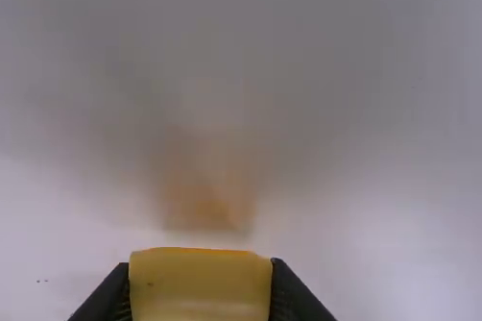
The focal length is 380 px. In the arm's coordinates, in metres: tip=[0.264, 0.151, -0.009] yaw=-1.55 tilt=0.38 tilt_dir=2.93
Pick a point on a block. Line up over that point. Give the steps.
Block: pixel (201, 294)
Spot straight below the gripper: (199, 281)
Offset right in the picture ≈ 0.001 m
Offset up in the picture ≈ 0.012 m (as if seen from straight overhead; perspective puts the point's pixel below the landing spot)
Picture right, in the arm's axes = (cos(yaw), sin(yaw)) = (cos(-1.55), sin(-1.55)) = (0.021, -1.000)
Picture up, in the arm's axes = (-sin(yaw), cos(yaw)) = (1.000, 0.021)
Move = offset right × picture right + offset up × picture up = 0.001 × (0.021, -1.000) + 0.012 × (1.000, 0.021) = (0.012, -0.001) m
Goal = tip + move = (0.264, 0.151) + (0.012, -0.001) = (0.276, 0.150) m
Length of the move = √(0.012² + (-0.001)²) = 0.012 m
Already lined up (within 0.02 m)? 0.012 < 0.02, so yes
